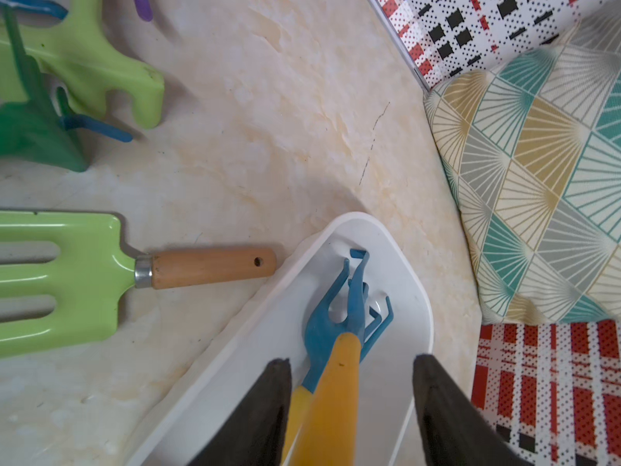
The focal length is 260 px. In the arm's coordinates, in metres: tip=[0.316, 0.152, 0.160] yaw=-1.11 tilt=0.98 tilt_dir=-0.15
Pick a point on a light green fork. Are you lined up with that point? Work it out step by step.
Light green fork: at (55, 278)
Spot straight below the gripper: (229, 340)
Offset right in the picture ≈ -0.100 m
Offset up in the picture ≈ 0.036 m
Picture right, in the arm's axes = (cos(yaw), sin(yaw)) = (cos(-1.11), sin(-1.11)) = (0.445, -0.896)
Picture up, in the arm's axes = (-sin(yaw), cos(yaw)) = (0.896, 0.445)
Move = offset right * picture right + offset up * picture up = -0.100 * (0.445, -0.896) + 0.036 * (0.896, 0.445) = (-0.012, 0.106) m
Goal = tip + move = (0.316, 0.152) + (-0.012, 0.106) = (0.304, 0.258) m
Length of the move = sqrt((-0.012)^2 + 0.106^2) = 0.107 m
Lined up (within 0.02 m)? 0.107 >= 0.02, so no
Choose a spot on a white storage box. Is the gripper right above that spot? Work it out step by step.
White storage box: at (377, 232)
Spot straight below the gripper: (229, 340)
Offset right in the picture ≈ 0.098 m
Offset up in the picture ≈ 0.087 m
Picture right, in the arm's axes = (cos(yaw), sin(yaw)) = (cos(-1.11), sin(-1.11)) = (0.445, -0.896)
Picture up, in the arm's axes = (-sin(yaw), cos(yaw)) = (0.896, 0.445)
Move = offset right * picture right + offset up * picture up = 0.098 * (0.445, -0.896) + 0.087 * (0.896, 0.445) = (0.122, -0.049) m
Goal = tip + move = (0.316, 0.152) + (0.122, -0.049) = (0.438, 0.103) m
Length of the move = sqrt(0.122^2 + (-0.049)^2) = 0.131 m
Lined up (within 0.02 m)? 0.131 >= 0.02, so no
